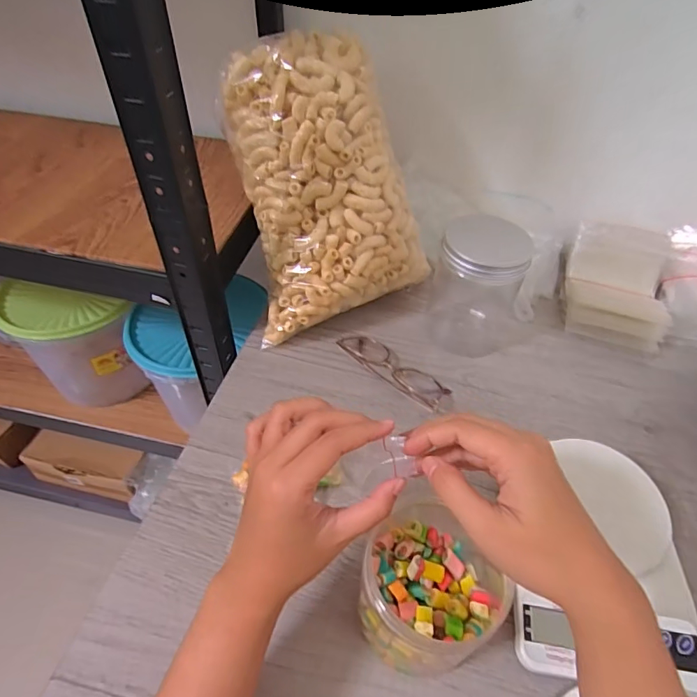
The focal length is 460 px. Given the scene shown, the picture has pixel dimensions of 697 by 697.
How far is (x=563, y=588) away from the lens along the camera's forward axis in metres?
0.22

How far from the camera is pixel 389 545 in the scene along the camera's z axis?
320mm

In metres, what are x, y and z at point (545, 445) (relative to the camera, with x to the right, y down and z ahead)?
(0.106, 0.052, 0.249)

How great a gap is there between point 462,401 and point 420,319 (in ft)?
0.41

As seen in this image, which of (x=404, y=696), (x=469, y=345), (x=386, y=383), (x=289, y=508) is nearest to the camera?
(x=289, y=508)

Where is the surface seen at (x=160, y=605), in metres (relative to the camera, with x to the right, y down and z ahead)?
(-0.137, 0.188, 0.340)

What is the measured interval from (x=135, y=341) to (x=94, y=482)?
551 mm

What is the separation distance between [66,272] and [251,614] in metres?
0.56

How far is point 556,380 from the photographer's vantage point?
1.696 feet

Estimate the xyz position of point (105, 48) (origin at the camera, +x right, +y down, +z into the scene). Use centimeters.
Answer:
(-16.7, -20.6, 31.8)

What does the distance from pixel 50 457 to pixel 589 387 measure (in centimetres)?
107.9

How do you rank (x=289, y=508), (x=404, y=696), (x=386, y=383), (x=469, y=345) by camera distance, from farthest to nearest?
1. (x=469, y=345)
2. (x=386, y=383)
3. (x=404, y=696)
4. (x=289, y=508)

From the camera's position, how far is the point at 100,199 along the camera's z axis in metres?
0.56

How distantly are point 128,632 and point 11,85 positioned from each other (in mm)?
852

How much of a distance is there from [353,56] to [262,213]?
18.0 cm

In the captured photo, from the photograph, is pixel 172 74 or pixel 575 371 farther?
pixel 575 371

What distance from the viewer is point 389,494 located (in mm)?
267

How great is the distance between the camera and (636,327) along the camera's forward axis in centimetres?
53.8

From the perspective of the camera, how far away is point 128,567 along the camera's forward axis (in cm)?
35.5

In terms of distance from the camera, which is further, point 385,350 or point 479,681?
point 385,350

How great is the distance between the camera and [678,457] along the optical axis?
45.2cm

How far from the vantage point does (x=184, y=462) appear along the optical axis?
0.43 metres

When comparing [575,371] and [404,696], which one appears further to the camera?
[575,371]
